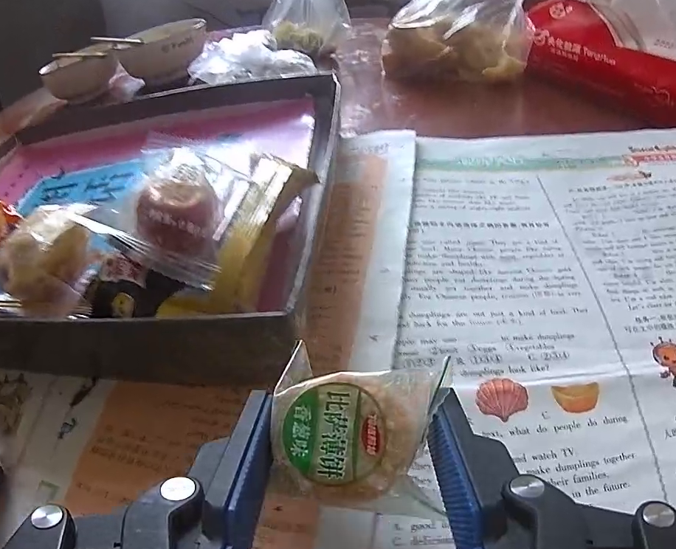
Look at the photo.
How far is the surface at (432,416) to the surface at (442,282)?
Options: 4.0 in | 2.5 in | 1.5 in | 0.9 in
4.0 in
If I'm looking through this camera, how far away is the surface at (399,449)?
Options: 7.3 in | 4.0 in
4.0 in
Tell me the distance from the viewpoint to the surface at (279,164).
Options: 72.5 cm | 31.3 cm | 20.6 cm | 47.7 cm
20.6 cm
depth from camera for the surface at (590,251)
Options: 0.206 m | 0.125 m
0.206 m
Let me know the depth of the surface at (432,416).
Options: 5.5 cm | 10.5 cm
10.5 cm
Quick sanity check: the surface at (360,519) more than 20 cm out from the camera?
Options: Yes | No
No
